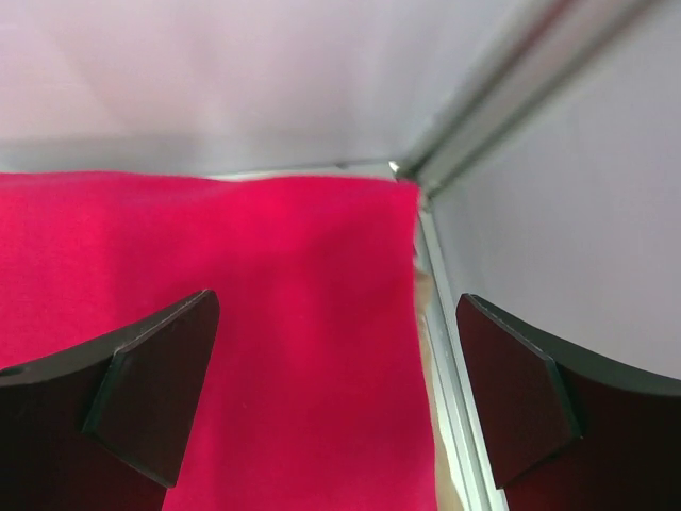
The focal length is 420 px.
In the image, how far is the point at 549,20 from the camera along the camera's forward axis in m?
0.162

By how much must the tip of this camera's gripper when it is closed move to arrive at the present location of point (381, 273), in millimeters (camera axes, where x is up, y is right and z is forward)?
(9, 22, 57)

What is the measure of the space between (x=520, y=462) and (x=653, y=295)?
100 mm

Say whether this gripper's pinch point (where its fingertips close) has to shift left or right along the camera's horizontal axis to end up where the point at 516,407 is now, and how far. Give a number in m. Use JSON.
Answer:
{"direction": "right", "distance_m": 0.045}

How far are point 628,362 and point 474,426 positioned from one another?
0.332 feet

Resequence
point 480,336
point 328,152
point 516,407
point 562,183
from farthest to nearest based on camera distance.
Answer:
point 328,152 → point 562,183 → point 480,336 → point 516,407

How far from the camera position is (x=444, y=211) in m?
0.285

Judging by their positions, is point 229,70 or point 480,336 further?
point 229,70

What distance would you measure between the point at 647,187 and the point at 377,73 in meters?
0.115

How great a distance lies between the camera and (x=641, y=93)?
0.148 metres

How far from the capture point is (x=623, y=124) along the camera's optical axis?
0.156m

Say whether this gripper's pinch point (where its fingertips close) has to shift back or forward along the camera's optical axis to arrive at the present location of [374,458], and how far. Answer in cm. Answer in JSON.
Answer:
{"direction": "forward", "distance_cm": 3.5}

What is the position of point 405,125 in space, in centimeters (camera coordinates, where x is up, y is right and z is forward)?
(7.2, 3.5, 23.0)

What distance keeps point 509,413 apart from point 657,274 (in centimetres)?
9.4

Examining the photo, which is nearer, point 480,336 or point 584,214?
point 480,336

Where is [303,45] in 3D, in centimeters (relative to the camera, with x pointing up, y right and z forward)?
(8.0, -1.5, 15.7)

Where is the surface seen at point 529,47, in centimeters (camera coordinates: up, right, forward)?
(8.8, 7.9, 17.4)

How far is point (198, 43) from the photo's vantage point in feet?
0.481

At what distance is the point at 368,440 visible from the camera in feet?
0.610

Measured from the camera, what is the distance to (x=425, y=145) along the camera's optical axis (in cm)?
25.9

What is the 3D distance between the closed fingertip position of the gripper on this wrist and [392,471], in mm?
89

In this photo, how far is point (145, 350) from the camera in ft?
0.316

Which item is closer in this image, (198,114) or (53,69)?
(53,69)

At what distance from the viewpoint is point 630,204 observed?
15.8cm

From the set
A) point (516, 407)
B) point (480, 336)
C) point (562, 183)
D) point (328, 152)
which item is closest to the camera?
point (516, 407)

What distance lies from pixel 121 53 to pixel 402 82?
0.379 ft

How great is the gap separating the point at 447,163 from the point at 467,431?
0.526 ft
